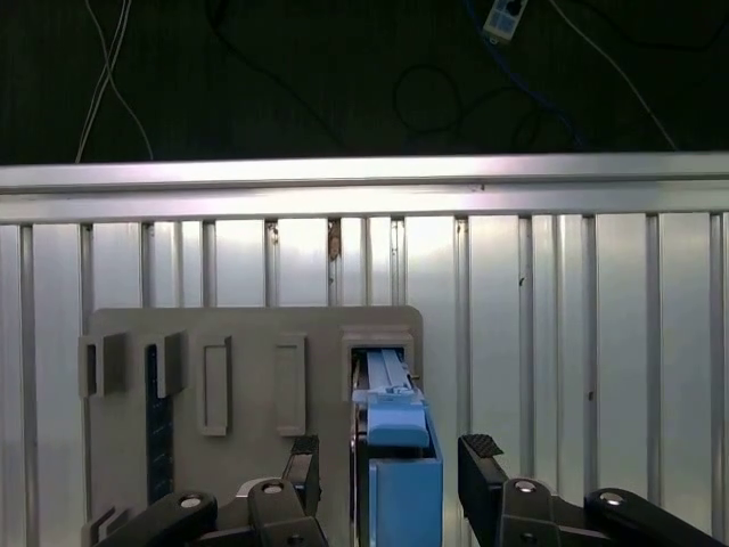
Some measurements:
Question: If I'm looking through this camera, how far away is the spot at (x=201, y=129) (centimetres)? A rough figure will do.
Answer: 113 centimetres

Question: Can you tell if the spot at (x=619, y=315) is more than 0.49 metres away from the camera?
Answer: no

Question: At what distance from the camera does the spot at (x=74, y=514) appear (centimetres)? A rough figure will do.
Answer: 29 centimetres

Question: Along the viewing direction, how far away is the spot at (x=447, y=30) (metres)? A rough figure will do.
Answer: 1.10 metres

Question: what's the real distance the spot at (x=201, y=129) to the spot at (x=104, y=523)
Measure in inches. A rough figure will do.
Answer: 41 inches

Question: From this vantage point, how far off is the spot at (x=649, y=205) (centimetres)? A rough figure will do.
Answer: 28 centimetres

